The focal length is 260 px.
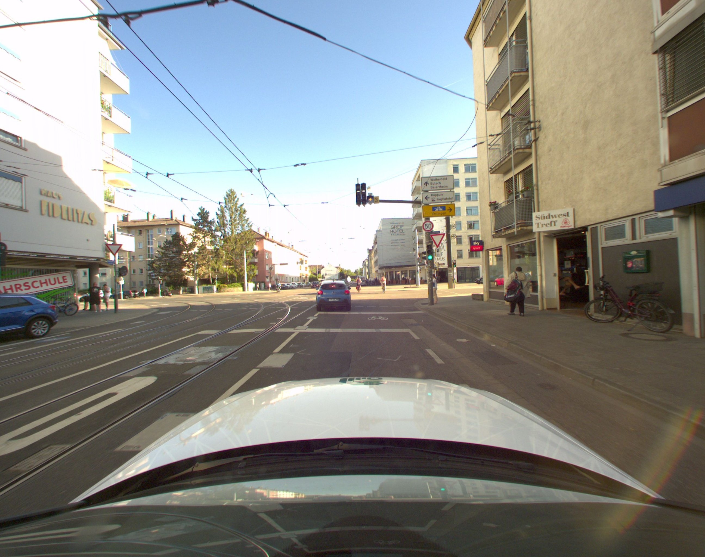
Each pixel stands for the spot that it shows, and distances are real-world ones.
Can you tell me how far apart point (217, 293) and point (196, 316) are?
41.3 m

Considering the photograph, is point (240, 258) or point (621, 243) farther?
point (240, 258)

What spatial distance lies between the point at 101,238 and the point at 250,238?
37.8 m

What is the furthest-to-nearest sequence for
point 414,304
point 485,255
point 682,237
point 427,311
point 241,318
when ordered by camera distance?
1. point 414,304
2. point 485,255
3. point 427,311
4. point 241,318
5. point 682,237

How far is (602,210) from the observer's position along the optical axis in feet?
22.7

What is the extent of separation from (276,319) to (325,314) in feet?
7.05

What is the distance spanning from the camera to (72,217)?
13.9 metres

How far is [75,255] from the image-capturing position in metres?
14.0

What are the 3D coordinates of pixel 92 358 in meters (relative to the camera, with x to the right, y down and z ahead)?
(-5.71, 1.74, 5.69)

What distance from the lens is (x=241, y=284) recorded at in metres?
52.0

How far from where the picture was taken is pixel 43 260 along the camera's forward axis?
45.5 feet

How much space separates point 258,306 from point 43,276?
35.4 ft

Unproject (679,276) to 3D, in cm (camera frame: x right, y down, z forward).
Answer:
(648, -1, 532)

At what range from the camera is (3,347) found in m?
7.74

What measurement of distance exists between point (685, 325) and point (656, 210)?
2344 millimetres

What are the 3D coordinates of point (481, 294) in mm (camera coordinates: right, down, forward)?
(6567, 935, 13920)

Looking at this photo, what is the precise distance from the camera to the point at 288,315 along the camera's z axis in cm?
1150

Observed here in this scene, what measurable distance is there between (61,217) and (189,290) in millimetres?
47982

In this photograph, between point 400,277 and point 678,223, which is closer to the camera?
point 678,223

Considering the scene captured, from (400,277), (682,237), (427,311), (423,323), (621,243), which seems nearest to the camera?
(682,237)

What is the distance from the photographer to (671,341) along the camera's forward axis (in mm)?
4776

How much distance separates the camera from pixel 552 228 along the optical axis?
8.05 meters

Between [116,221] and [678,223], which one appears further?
[116,221]
